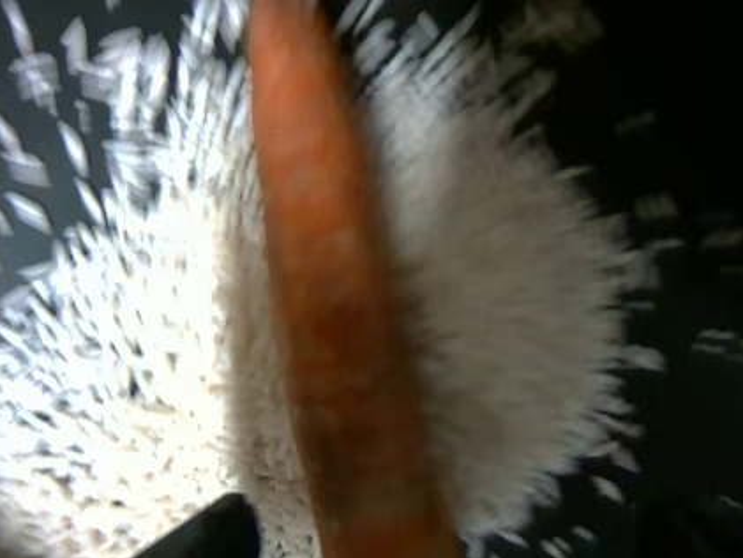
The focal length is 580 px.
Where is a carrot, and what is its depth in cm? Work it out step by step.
Pixel: (380, 511)
Endpoints: (279, 333), (398, 306)
Apparent span = √((398 - 279)² + (333 - 306)²) = 122 px
Actual span ≈ 2.1 cm
Distance from the camera = focal length × actual span / apparent span = 580 × 2.1 / 122 = 10.0 cm
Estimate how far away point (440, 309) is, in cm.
12.4
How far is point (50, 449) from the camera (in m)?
0.115
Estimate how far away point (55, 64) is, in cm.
10.2
